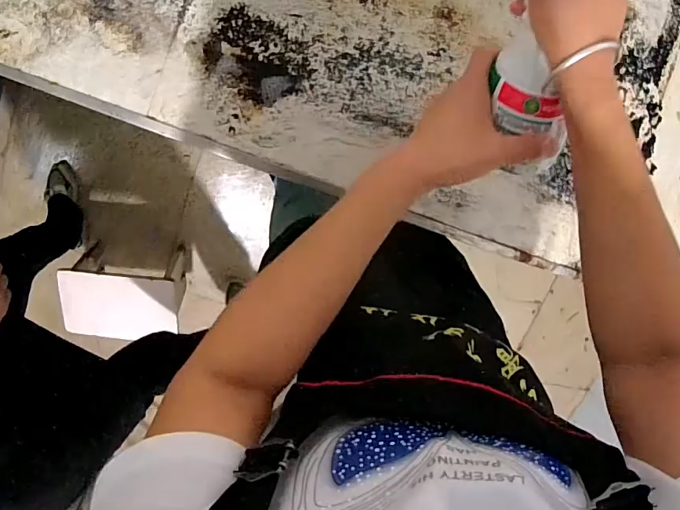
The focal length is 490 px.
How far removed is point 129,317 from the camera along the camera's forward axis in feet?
3.532

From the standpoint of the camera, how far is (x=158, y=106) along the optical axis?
490mm

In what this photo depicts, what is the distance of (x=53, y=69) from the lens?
1.492 ft

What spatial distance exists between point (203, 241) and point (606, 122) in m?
1.226

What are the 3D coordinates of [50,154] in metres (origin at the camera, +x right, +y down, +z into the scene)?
(-0.825, -0.256, 1.171)

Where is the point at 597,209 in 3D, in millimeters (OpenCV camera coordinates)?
(164, -26, 277)

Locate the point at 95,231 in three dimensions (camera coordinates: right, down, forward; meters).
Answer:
(-0.728, -0.052, 1.311)

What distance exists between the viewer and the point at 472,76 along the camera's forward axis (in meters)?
0.342

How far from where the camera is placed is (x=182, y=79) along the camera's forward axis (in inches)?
19.02

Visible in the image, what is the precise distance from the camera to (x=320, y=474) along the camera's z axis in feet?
0.803

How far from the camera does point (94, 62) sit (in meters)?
0.462

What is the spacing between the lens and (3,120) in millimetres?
1141

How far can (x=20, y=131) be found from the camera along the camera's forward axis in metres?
1.154
